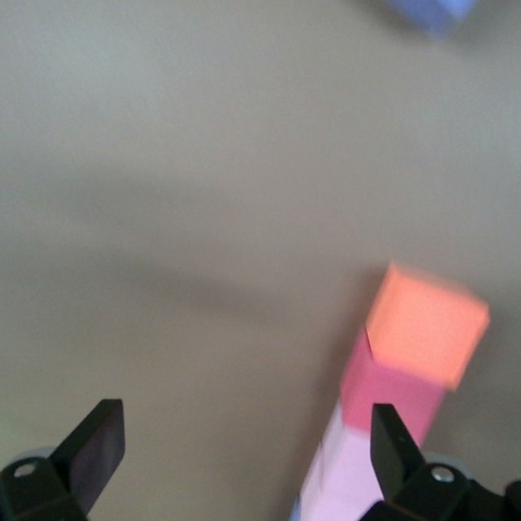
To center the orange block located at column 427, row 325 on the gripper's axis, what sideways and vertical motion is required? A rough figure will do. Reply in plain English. Correction is 118 millimeters right and 8 millimeters up.
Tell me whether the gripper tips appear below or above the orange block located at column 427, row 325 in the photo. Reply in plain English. In the photo, the gripper tips are below the orange block located at column 427, row 325.
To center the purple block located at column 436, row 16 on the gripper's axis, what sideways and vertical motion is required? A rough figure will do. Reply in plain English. Correction is 126 millimeters right and 227 millimeters up.
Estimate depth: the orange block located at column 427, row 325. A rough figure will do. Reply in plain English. Somewhere near 298 millimeters.
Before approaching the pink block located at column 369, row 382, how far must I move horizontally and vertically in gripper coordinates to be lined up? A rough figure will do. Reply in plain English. Move 80 millimeters right and 37 millimeters down.
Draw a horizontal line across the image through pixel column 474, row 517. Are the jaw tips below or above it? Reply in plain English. The jaw tips appear above pixel column 474, row 517 in the image.
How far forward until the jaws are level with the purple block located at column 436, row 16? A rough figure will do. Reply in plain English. Roughly 155 millimeters ahead of the tips.
